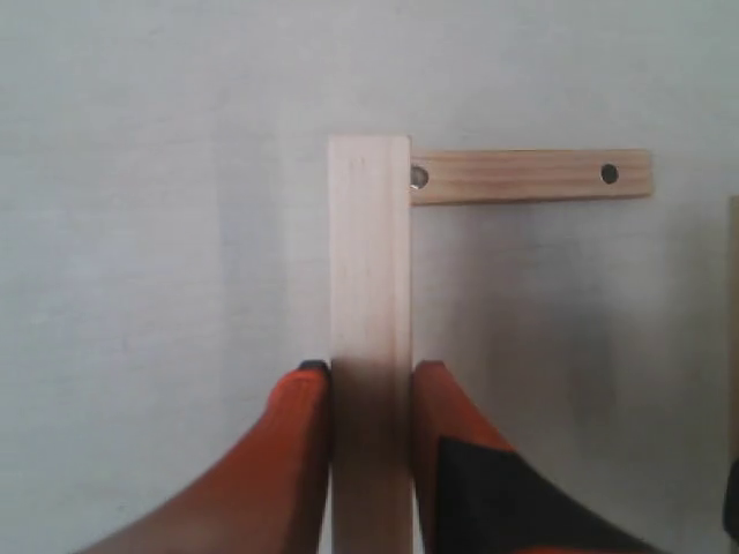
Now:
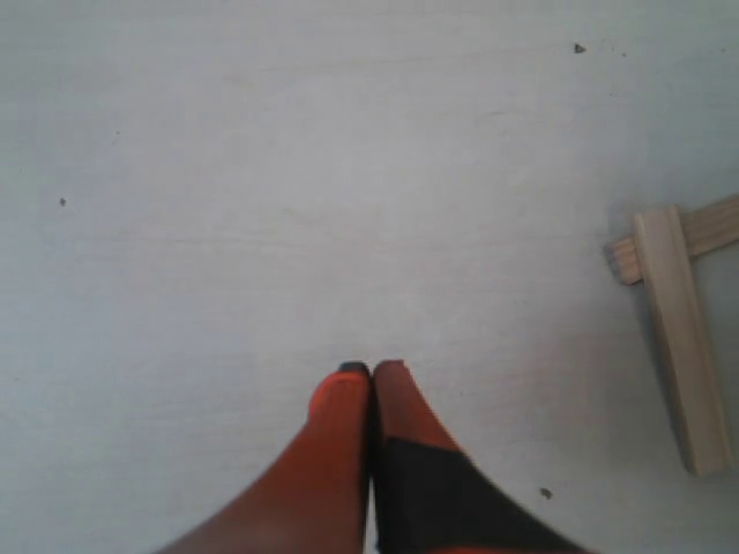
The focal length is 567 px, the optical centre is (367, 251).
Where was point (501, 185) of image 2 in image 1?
[192, 66]
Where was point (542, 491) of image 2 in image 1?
hidden
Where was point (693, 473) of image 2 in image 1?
hidden
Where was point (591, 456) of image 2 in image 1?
hidden
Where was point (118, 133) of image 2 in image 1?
out of view
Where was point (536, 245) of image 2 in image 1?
[242, 147]
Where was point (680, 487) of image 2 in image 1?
hidden
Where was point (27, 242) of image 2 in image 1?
out of view
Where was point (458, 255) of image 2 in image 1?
[127, 160]
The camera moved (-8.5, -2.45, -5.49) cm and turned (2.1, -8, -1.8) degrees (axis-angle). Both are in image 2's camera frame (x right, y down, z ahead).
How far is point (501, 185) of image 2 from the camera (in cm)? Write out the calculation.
Same point in image 1: (192, 66)
Lens distortion: small
With the camera's turn undone = (192, 66) rotated by (-2.1, 8, 1.8) degrees = (282, 90)
Disparity in x = 282 - 501 = -219 px
Pixels from centre = 282 - 367 = -85 px
Depth = (focal length * move right - pixels from centre * move ahead) / disparity = (567 * (-8.5) - (-85) * (-5.49)) / (-219) = (-4819.5 - 466.65) / (-219) = -5286.15 / (-219) = 24.1 cm
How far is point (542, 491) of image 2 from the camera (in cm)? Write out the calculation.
Same point in image 1: hidden, so can't triangulate
Estimated depth: about 23.1 cm
